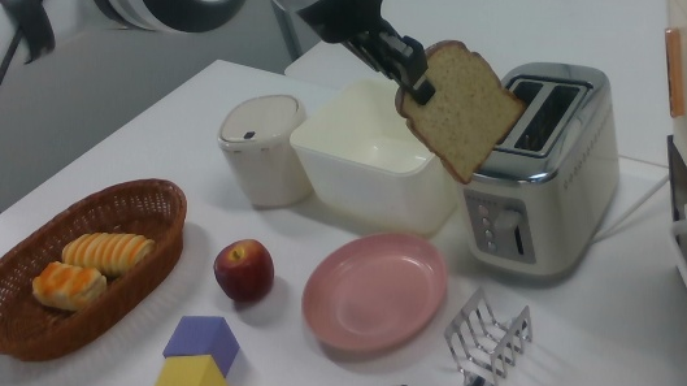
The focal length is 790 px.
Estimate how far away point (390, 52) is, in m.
0.740
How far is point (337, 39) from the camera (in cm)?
71.8
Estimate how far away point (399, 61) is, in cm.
71.8
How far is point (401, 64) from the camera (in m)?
0.718
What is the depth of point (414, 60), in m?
0.728
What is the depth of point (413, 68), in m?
0.736
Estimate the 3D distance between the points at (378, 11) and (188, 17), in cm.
18.9
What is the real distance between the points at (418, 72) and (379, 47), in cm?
5.6
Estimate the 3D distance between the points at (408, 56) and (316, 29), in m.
0.087
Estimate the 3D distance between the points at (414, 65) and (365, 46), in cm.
5.0
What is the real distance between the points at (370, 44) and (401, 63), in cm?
4.3
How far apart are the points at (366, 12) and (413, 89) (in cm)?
11.8
